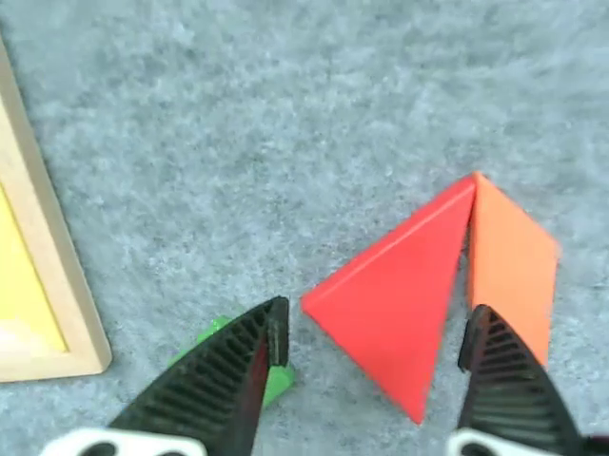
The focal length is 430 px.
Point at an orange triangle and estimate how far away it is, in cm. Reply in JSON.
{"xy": [509, 266], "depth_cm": 13.5}
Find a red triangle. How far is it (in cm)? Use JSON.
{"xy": [400, 296], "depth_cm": 13.9}
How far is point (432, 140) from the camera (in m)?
0.130
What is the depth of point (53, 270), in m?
0.141
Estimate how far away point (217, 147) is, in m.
0.133
